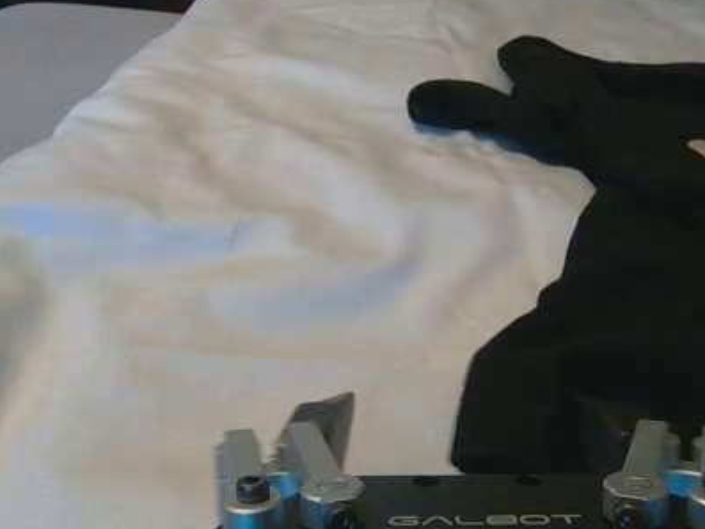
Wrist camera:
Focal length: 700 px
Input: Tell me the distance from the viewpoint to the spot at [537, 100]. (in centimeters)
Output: 49.0 cm.
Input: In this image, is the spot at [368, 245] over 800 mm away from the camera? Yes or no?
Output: No.
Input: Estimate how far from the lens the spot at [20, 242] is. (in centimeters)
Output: 33.9 cm.
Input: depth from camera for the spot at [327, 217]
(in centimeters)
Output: 37.1 cm.
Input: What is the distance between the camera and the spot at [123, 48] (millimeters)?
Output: 1258 mm.
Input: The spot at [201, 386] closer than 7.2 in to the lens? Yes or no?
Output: No.
